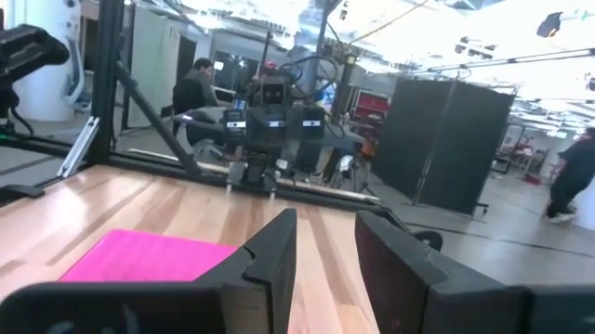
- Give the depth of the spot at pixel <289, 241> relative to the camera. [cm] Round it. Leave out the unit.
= 8
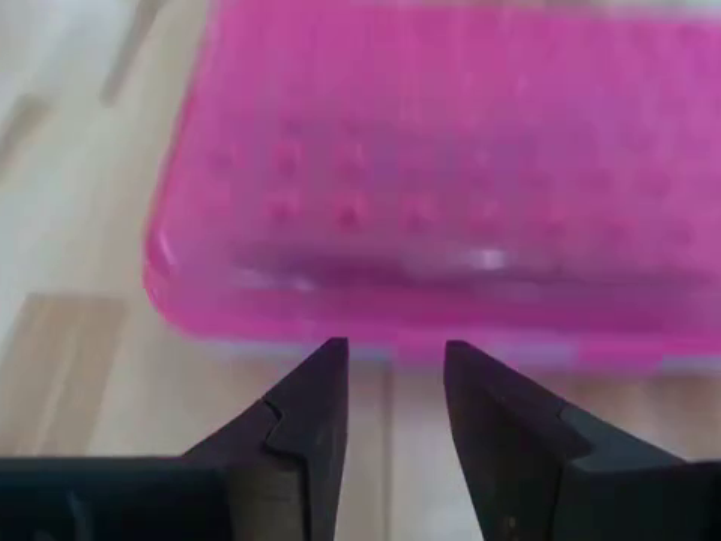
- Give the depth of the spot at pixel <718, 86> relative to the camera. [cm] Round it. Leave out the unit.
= 16
